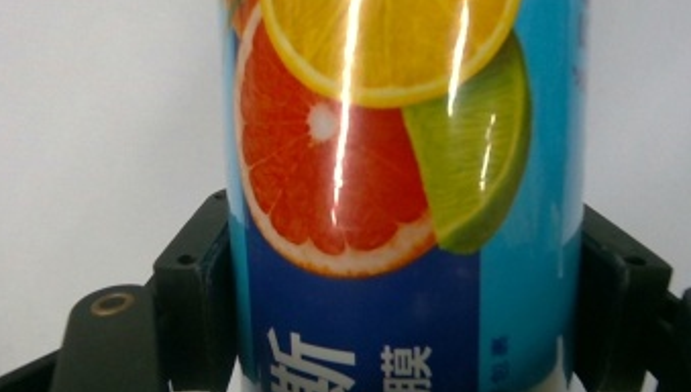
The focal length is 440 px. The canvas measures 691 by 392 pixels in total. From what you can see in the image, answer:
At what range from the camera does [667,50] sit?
0.149m

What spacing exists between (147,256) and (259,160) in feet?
0.495

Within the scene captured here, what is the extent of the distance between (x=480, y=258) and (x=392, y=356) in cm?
1.8

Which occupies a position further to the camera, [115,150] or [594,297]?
[115,150]

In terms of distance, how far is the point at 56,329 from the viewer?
20.0 centimetres

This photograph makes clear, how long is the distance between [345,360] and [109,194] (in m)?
0.176

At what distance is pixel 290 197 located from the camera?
0.204ft

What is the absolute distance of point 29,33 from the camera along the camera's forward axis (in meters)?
0.223

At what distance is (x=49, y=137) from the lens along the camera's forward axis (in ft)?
0.698

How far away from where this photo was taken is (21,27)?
22.6 centimetres

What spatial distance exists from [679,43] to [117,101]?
227 mm

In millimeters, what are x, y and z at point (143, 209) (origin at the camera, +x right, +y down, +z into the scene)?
(-89, 6, 195)

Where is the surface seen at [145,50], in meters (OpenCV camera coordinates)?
(-0.093, -0.068, 0.204)

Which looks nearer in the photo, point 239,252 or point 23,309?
point 239,252

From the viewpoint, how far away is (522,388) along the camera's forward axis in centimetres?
6.7

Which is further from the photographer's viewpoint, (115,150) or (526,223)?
(115,150)

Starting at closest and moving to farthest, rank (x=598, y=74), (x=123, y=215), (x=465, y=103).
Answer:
(x=465, y=103), (x=598, y=74), (x=123, y=215)

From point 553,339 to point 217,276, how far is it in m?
0.054

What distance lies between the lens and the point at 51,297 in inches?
7.97

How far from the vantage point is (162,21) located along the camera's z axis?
0.204 metres

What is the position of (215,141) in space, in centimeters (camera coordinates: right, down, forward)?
(-5.6, -2.3, 18.9)

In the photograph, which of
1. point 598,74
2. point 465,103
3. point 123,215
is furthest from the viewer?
point 123,215

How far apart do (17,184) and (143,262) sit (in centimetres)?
8.5
